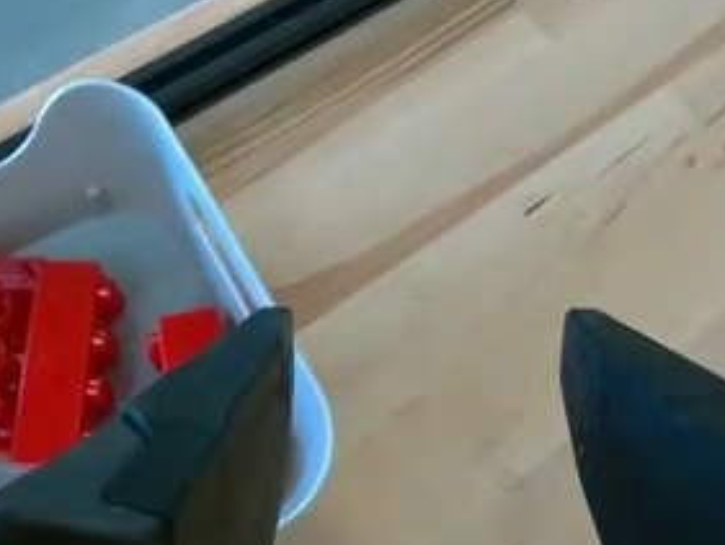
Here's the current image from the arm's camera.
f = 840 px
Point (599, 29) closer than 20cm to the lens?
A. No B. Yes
A.
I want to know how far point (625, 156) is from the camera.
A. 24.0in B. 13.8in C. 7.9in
B.
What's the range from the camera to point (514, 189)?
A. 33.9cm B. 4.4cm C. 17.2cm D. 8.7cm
A.
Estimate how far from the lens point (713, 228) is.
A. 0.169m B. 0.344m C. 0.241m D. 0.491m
B.
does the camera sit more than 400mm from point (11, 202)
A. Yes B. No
B.
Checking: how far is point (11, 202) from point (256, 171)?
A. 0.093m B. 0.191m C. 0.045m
A.
